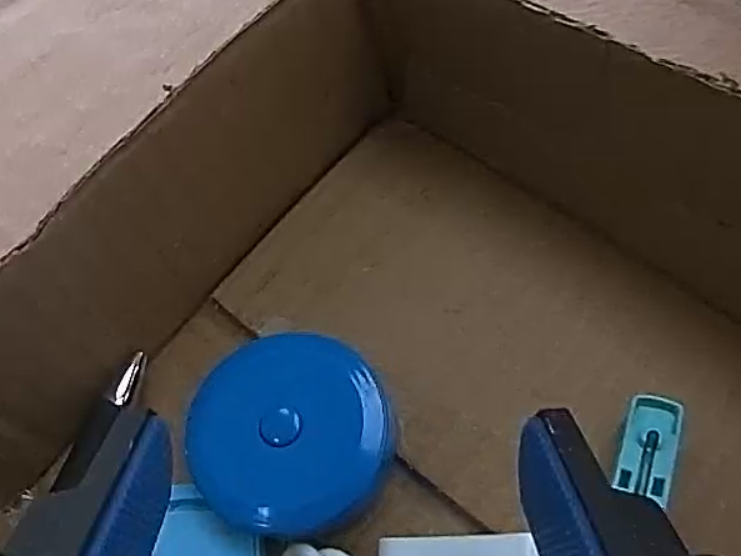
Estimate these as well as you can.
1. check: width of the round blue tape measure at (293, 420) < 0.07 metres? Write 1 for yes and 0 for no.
1
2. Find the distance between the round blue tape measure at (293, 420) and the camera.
17.4 centimetres.
